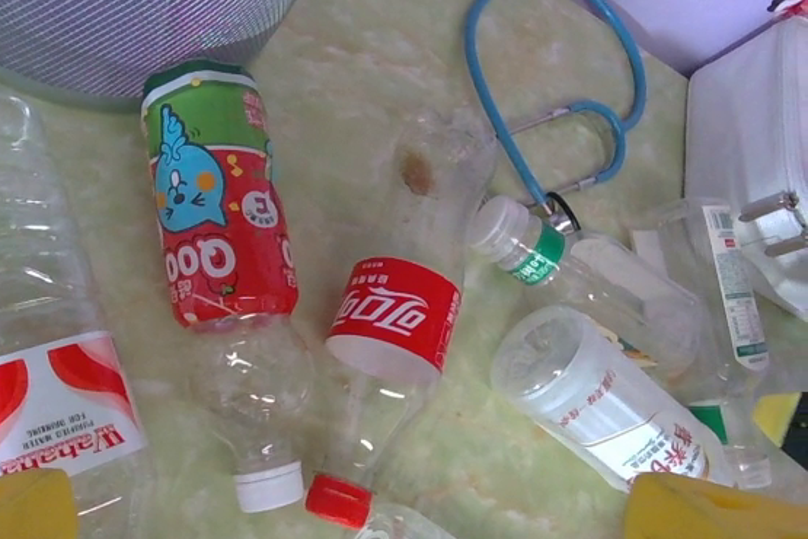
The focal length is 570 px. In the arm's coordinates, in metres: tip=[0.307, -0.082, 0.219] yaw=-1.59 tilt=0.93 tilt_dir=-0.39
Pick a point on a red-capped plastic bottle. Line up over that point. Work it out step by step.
Red-capped plastic bottle: pixel (398, 311)
Spot straight below the gripper: (156, 472)
Offset right in the picture ≈ 0.097 m
Offset up in the picture ≈ 0.078 m
Picture right, in the arm's axes = (cos(yaw), sin(yaw)) = (cos(-1.59), sin(-1.59)) = (-0.019, -1.000)
Picture up, in the arm's axes = (-sin(yaw), cos(yaw)) = (1.000, -0.019)
Move = offset right × picture right + offset up × picture up = 0.097 × (-0.019, -1.000) + 0.078 × (1.000, -0.019) = (0.076, -0.098) m
Goal = tip + move = (0.307, -0.082) + (0.076, -0.098) = (0.383, -0.180) m
Distance to move = √(0.076² + (-0.098)²) = 0.124 m
Already lined up (within 0.02 m)? 0.124 ≥ 0.02, so no
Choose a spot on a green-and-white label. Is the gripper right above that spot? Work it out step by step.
Green-and-white label: pixel (537, 267)
Spot straight below the gripper: (156, 472)
Offset right in the picture ≈ 0.206 m
Offset up in the picture ≈ 0.126 m
Picture right, in the arm's axes = (cos(yaw), sin(yaw)) = (cos(-1.59), sin(-1.59)) = (-0.019, -1.000)
Picture up, in the arm's axes = (-sin(yaw), cos(yaw)) = (1.000, -0.019)
Move = offset right × picture right + offset up × picture up = 0.206 × (-0.019, -1.000) + 0.126 × (1.000, -0.019) = (0.122, -0.208) m
Goal = tip + move = (0.307, -0.082) + (0.122, -0.208) = (0.429, -0.290) m
Distance to move = √(0.122² + (-0.208)²) = 0.241 m
Lined up (within 0.02 m)? 0.241 ≥ 0.02, so no
